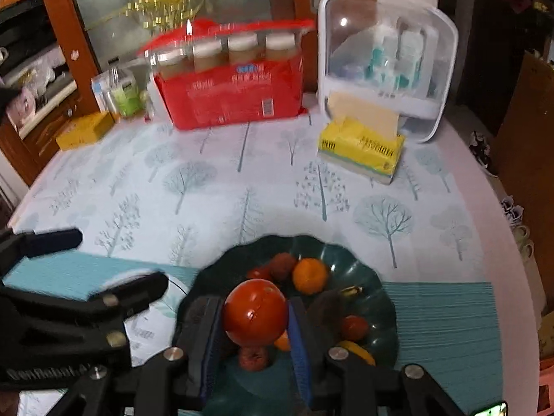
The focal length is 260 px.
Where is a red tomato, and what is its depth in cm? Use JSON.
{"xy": [254, 309], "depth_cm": 10.9}
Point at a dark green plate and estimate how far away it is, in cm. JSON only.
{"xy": [249, 406], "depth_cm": 21.7}
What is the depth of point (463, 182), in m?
0.36
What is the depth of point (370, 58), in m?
0.40
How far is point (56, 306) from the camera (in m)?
0.08
